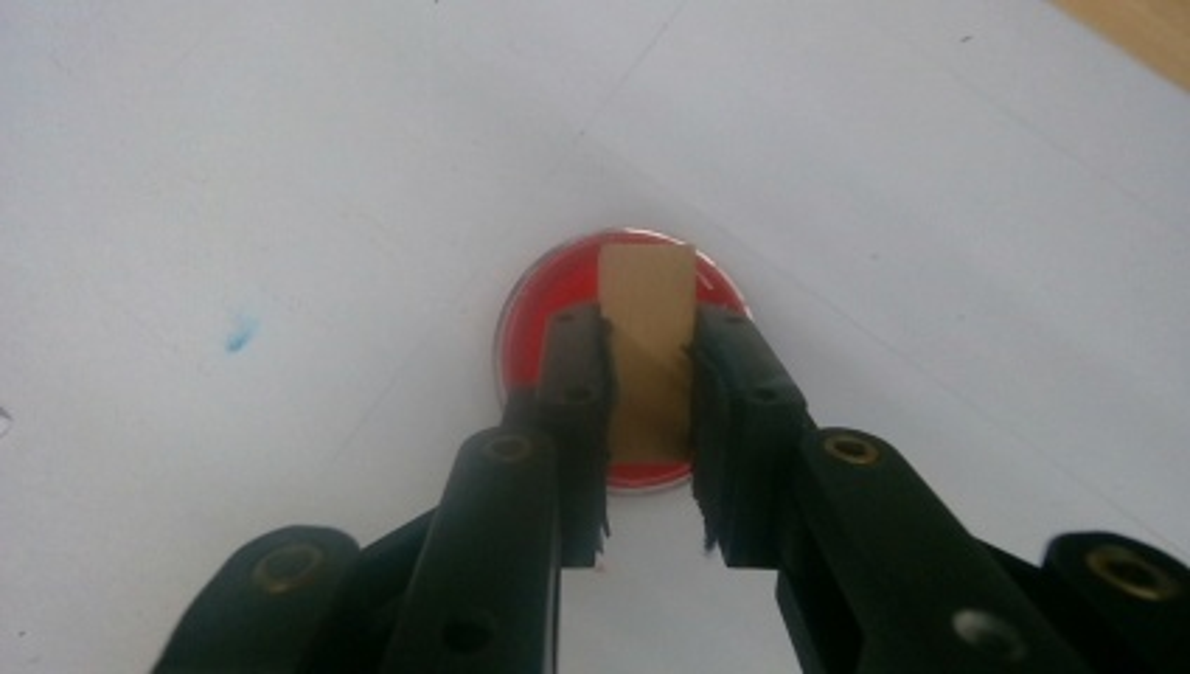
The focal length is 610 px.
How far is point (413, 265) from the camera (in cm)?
19.5
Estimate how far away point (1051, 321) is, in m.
0.21
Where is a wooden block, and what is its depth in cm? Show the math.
Pixel: (646, 273)
Endpoints: (646, 245), (646, 461)
Apparent span = 461 - 245 = 216 px
Actual span ~ 3.3 cm
Distance from the camera = focal length * actual span / apparent span = 610 * 3.3 / 216 = 9.3 cm
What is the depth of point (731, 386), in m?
0.08
